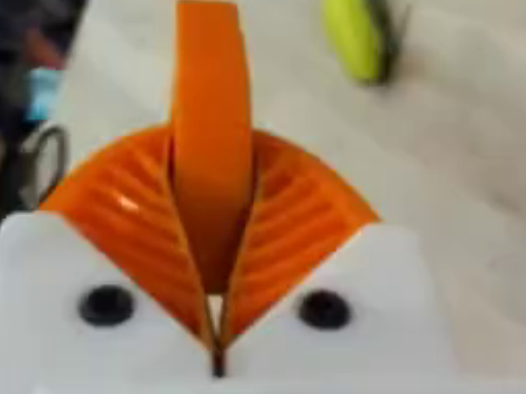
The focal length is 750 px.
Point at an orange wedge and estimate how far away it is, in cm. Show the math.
Position in the image: (213, 112)
Opposite edges: (172, 146), (252, 146)
Apparent size = 252 - 172 = 80 px
Physical size ≈ 1.9 cm
Depth = focal length × physical size / apparent size = 750 × 1.9 / 80 = 17.8 cm
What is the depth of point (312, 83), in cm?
55.2
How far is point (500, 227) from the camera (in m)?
0.390
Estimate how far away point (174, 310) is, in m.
0.148
